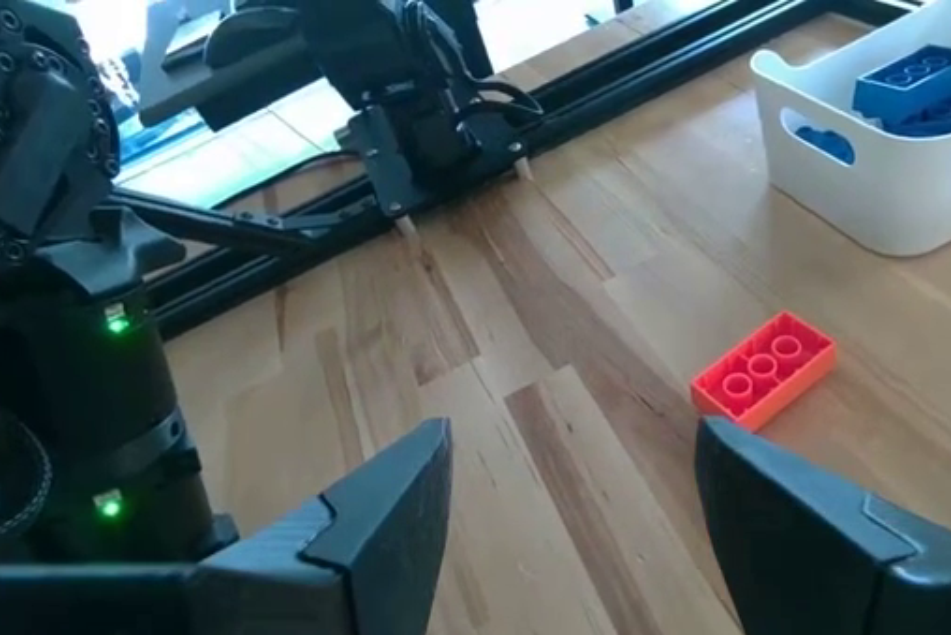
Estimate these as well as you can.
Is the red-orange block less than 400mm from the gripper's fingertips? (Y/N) Y.
